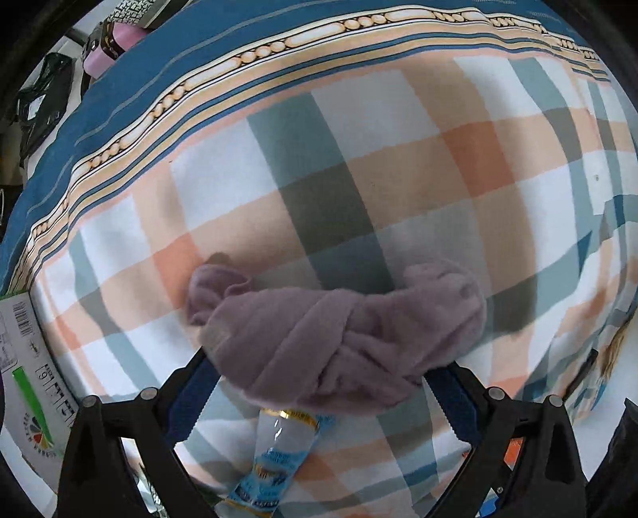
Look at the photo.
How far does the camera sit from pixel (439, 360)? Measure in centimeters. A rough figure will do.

8 centimeters or so.

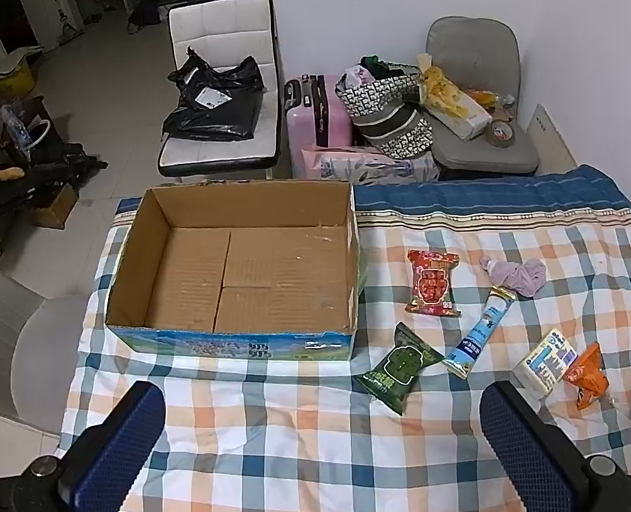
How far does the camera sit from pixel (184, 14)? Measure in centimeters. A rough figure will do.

119 centimeters or so.

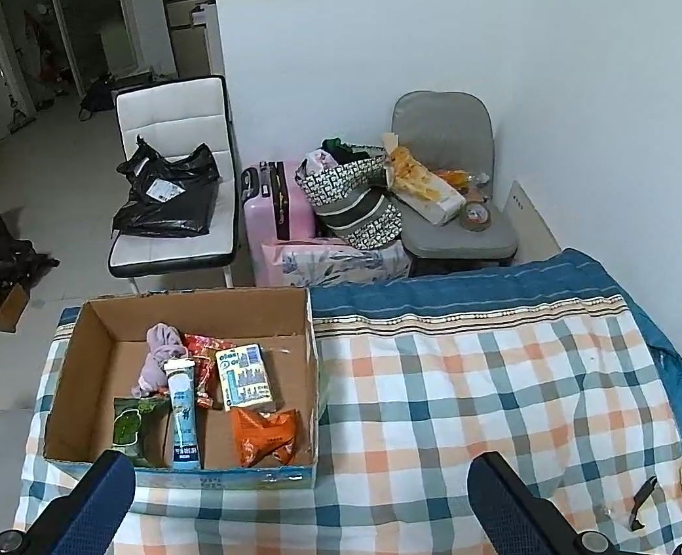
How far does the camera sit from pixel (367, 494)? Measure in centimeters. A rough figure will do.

46 centimeters or so.

